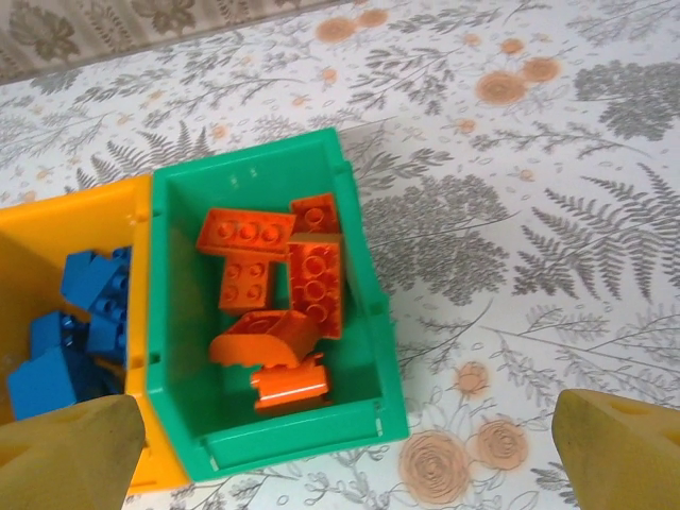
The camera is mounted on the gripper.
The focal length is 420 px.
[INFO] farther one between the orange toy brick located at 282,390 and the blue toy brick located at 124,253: blue toy brick
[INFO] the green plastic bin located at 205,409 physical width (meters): 0.119
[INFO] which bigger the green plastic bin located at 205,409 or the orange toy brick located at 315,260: green plastic bin
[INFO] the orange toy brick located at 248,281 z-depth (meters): 0.281
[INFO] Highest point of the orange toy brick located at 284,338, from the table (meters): 0.050
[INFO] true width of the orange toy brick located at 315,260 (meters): 0.034
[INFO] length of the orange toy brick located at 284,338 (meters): 0.062
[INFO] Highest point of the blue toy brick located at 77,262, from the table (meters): 0.043
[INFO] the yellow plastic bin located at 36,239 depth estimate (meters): 0.281
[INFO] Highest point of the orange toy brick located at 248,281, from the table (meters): 0.026
